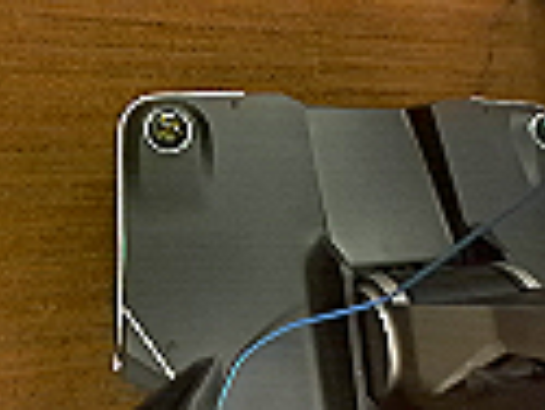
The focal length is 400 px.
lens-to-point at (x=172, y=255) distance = 416 millimetres
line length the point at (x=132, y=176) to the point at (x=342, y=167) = 265 millimetres
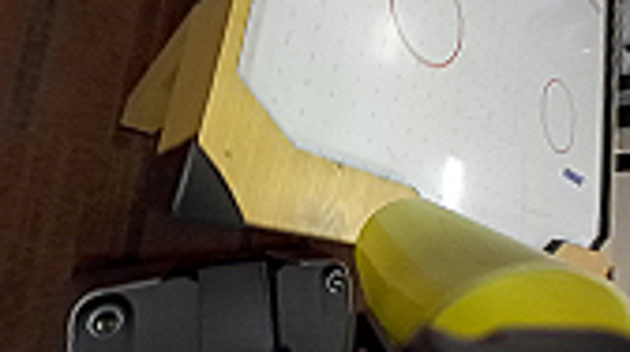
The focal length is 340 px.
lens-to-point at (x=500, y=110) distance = 466 millimetres
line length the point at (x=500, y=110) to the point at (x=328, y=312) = 652 millimetres
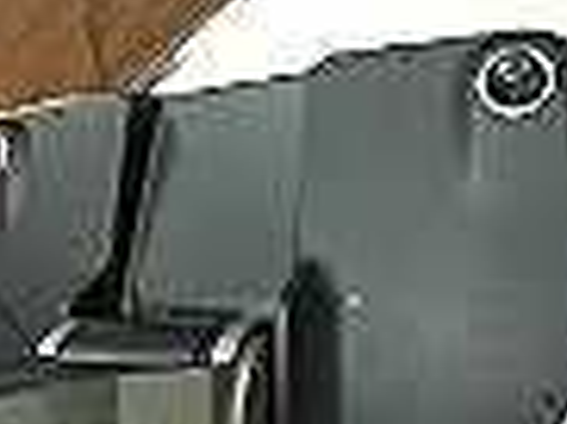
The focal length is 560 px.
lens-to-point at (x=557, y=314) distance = 386 millimetres
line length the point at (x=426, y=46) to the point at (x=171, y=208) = 282 millimetres
